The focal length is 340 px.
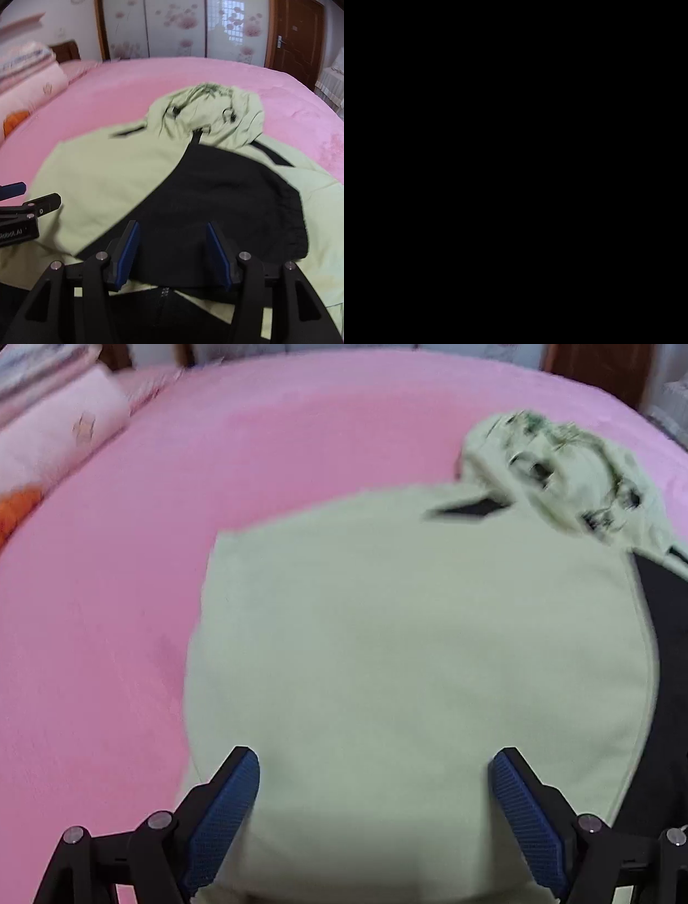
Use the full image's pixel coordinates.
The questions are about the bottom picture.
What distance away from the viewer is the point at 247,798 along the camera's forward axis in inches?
3.87

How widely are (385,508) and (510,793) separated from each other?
16.7 centimetres

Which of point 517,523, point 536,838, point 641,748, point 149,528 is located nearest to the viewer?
point 536,838

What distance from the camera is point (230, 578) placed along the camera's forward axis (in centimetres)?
16.7

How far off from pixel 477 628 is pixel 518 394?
63.8 cm

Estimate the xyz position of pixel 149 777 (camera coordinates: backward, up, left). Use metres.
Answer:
(-0.120, -0.064, 0.087)

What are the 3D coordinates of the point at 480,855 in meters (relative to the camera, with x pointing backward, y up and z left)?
(-0.089, -0.078, -0.045)

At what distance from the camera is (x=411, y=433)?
0.309 m

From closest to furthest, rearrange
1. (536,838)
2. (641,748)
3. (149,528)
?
(536,838), (641,748), (149,528)

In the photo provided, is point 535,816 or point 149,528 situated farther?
point 149,528

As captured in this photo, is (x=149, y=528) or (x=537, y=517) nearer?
(x=537, y=517)

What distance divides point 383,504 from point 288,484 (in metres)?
0.091

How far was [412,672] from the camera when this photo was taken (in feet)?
0.426

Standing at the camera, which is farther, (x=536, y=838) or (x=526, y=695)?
(x=526, y=695)

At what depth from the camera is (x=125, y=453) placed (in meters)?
0.371

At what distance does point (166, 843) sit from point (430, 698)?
0.334ft

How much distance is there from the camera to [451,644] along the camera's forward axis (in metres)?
0.134

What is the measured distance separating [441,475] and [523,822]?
0.251 meters

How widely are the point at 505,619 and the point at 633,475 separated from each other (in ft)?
0.910

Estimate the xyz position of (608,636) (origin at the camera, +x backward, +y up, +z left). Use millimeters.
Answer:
(-127, -2, -127)

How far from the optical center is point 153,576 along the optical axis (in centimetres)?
19.4

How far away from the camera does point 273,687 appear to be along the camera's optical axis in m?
0.129

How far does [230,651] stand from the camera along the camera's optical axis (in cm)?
14.1
